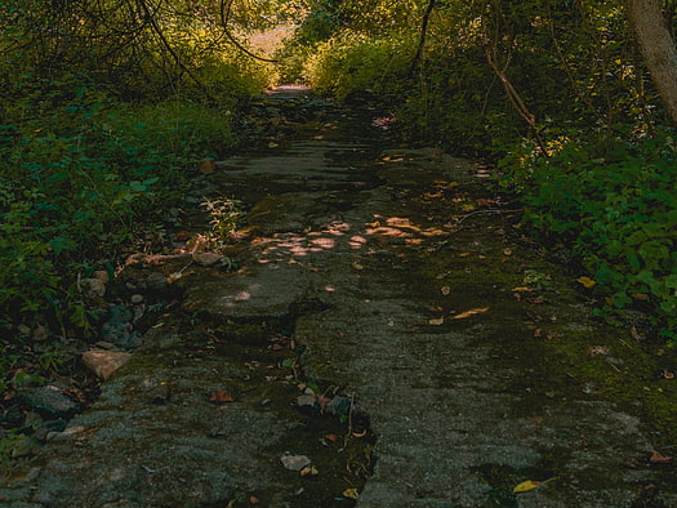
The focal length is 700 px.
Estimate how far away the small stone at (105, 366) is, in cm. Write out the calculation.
Endpoints: (80, 354), (129, 358)
Actual size ≈ 23.1 cm
Size in pixels = sqrt((129 - 80)^2 + (358 - 354)^2) = 49 px
Distance = focal length * actual size / size in pixels = 700 * 23.1 / 49 = 330.0 cm
